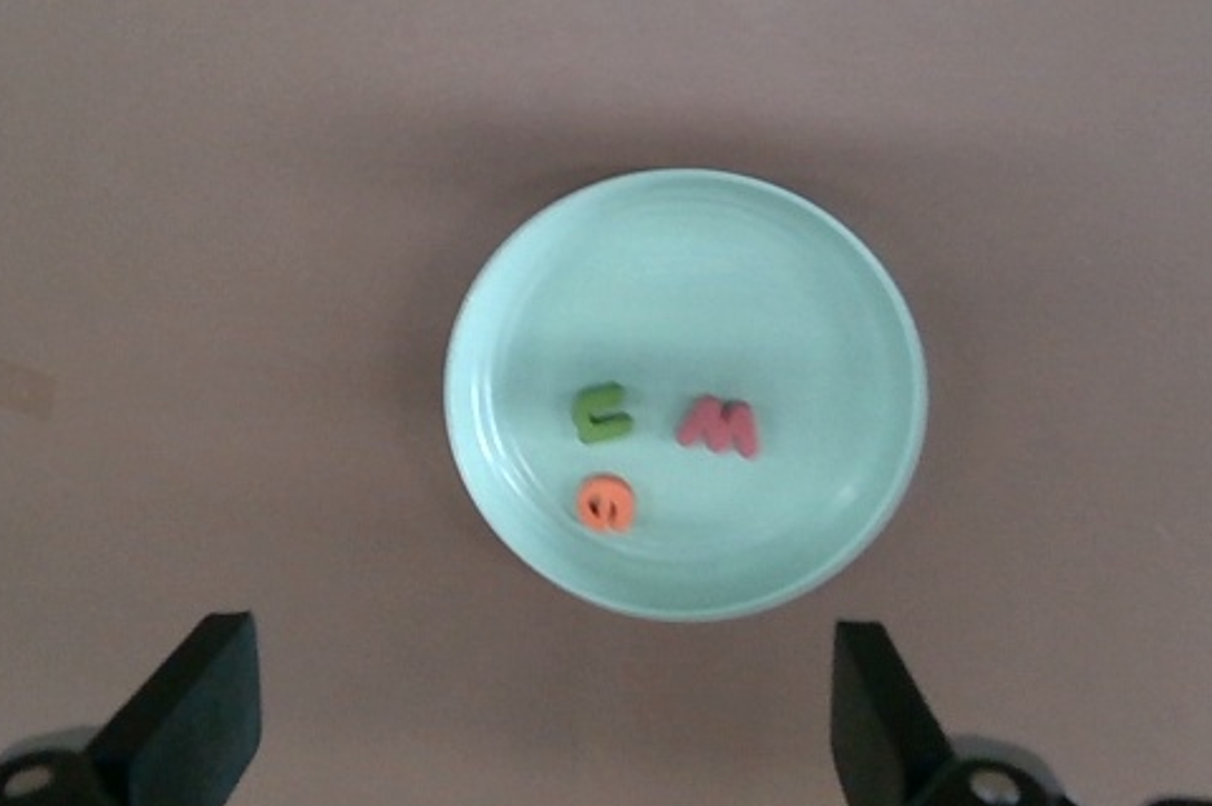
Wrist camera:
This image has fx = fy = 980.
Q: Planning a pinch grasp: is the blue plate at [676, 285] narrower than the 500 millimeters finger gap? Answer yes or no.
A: yes
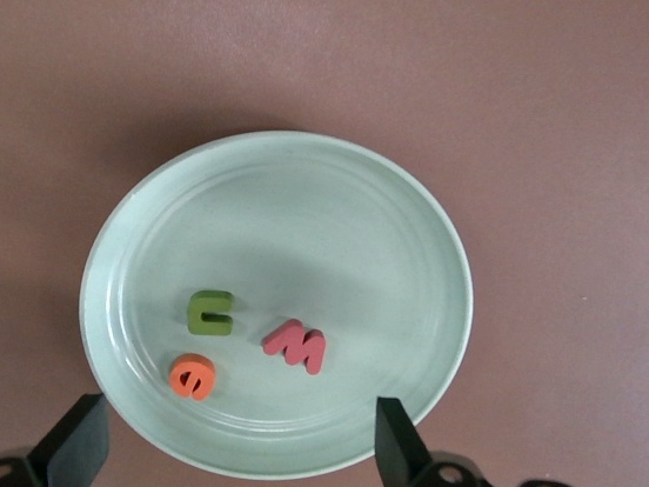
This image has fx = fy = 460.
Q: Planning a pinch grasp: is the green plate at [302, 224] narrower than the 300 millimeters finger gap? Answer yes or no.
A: yes
